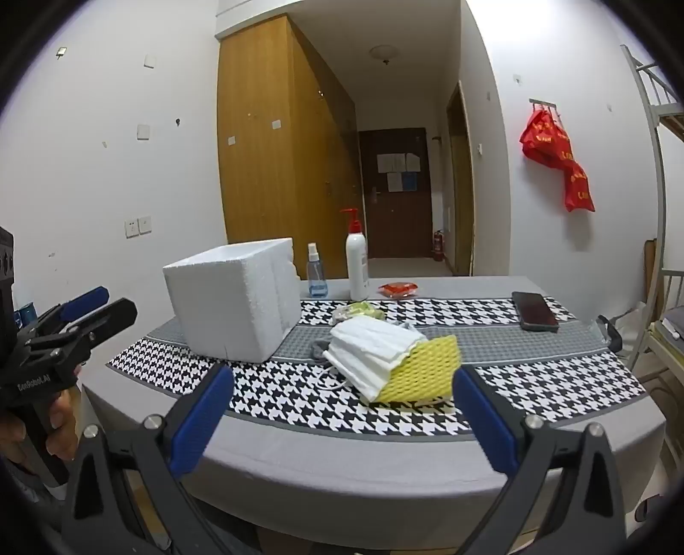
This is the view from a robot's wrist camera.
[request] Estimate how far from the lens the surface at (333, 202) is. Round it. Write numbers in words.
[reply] Two hundred thirty-eight centimetres.
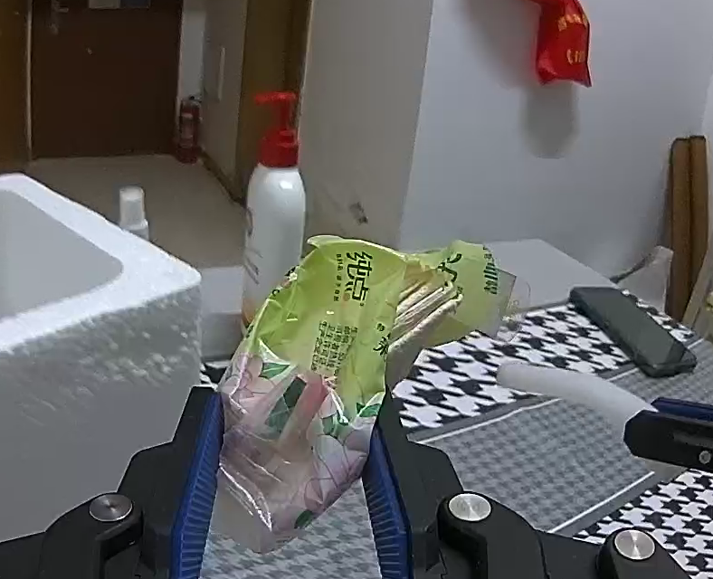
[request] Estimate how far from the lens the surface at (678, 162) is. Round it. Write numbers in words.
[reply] Two hundred nine centimetres.
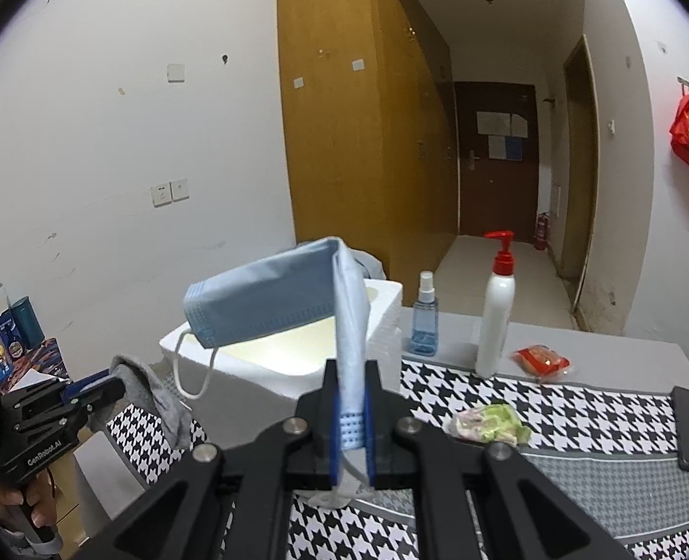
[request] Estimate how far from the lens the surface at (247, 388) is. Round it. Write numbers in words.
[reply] Seventeen centimetres.
